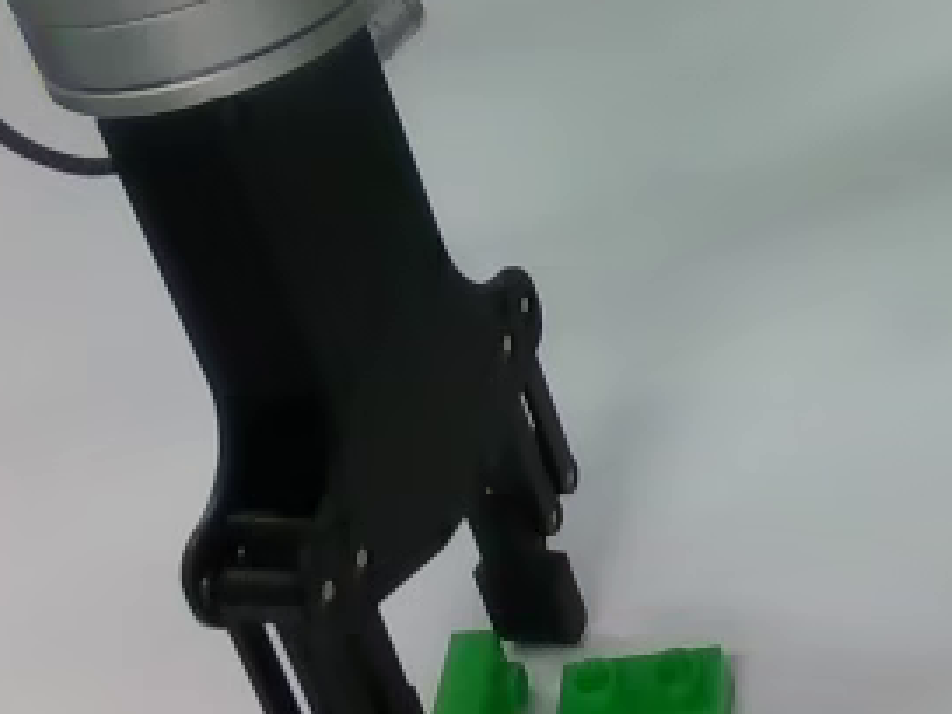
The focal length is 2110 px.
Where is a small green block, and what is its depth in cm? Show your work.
Pixel: (628, 705)
Edges: (559, 710), (733, 693)
Apparent span = √((733 − 559)² + (710 − 693)²) = 175 px
Actual span ≈ 3.3 cm
Depth = focal length × actual span ÷ apparent span = 2110 × 3.3 ÷ 175 = 39.8 cm
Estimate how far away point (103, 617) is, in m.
0.461
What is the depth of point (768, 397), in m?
0.462
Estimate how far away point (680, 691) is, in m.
0.387
